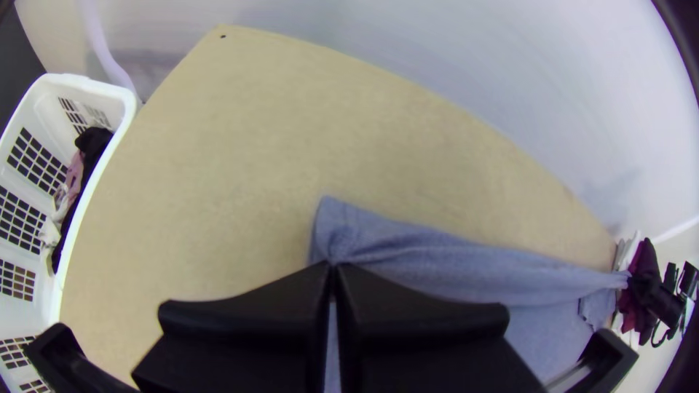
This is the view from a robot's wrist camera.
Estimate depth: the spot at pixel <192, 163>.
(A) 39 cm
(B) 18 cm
B
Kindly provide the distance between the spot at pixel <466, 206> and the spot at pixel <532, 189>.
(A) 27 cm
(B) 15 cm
B
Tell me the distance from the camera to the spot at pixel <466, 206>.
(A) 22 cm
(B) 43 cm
A
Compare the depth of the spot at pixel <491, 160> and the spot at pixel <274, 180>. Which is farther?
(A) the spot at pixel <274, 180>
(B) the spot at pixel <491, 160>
B
